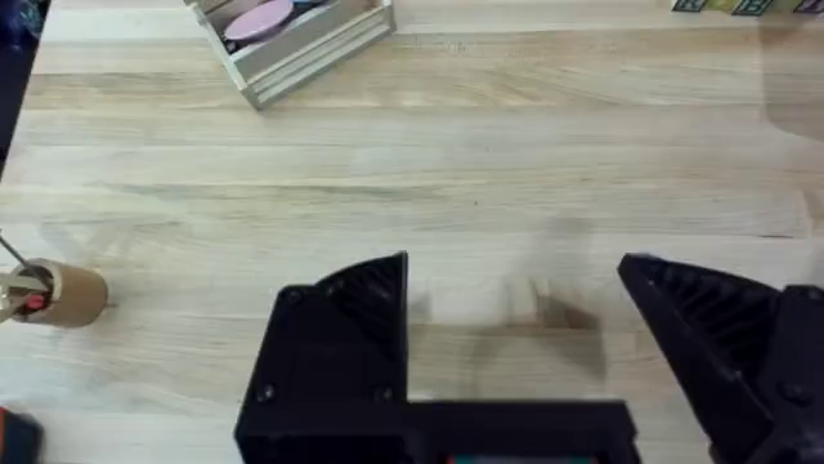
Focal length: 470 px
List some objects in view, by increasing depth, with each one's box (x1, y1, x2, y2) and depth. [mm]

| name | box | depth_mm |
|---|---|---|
| brown cylindrical cup | [14, 259, 108, 327] | 447 |
| wooden crate | [188, 0, 395, 110] | 504 |

